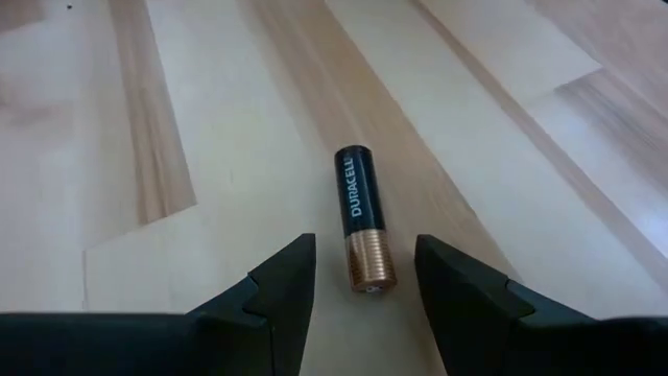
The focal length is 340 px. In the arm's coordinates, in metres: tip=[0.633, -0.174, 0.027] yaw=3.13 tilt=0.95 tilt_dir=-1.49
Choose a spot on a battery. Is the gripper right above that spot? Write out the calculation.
Battery: at (367, 250)
Going straight down, the gripper lands at: (368, 250)
Offset right in the picture ≈ 0.000 m
Offset up in the picture ≈ -0.006 m
Picture right, in the arm's axes = (cos(yaw), sin(yaw)) = (cos(3.13), sin(3.13)) = (-1.000, 0.012)
Picture up, in the arm's axes = (-sin(yaw), cos(yaw)) = (-0.012, -1.000)
Move = offset right × picture right + offset up × picture up = 0.000 × (-1.000, 0.012) + (-0.006) × (-0.012, -1.000) = (0.000, 0.006) m
Goal = tip + move = (0.633, -0.174) + (0.000, 0.006) = (0.633, -0.168) m
Length of the move = √(0.000² + 0.006²) = 0.006 m
Lined up (within 0.02 m)? 0.006 < 0.02, so yes
